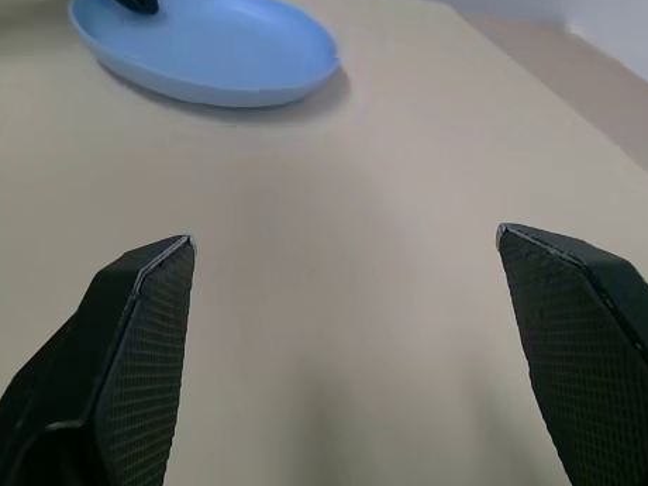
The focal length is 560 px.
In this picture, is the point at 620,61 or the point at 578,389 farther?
the point at 620,61

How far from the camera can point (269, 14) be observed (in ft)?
1.428

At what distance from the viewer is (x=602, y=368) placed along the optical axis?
7.1 cm

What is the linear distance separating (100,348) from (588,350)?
6.1 centimetres

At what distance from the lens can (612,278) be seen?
2.90 inches

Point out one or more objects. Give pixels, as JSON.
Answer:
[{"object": "blue plate", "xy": [212, 40]}]

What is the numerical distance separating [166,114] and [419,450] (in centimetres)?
22.8

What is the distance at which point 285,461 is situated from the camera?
6.94 inches

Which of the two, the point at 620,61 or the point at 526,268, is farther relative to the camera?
the point at 620,61

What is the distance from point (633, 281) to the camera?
0.074 meters

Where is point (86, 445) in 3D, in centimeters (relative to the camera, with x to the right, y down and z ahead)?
(-2.5, 2.1, 5.7)

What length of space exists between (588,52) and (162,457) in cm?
68.5

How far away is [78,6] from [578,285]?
1.271 feet

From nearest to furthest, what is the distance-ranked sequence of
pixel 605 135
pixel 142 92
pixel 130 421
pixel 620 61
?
pixel 130 421 < pixel 142 92 < pixel 605 135 < pixel 620 61

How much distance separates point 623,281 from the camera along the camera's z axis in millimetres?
74

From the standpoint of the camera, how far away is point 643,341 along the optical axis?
0.065 meters

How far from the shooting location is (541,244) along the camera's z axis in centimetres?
8.7

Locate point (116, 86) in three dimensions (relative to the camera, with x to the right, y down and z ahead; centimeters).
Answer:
(-12.6, -9.5, 32.6)
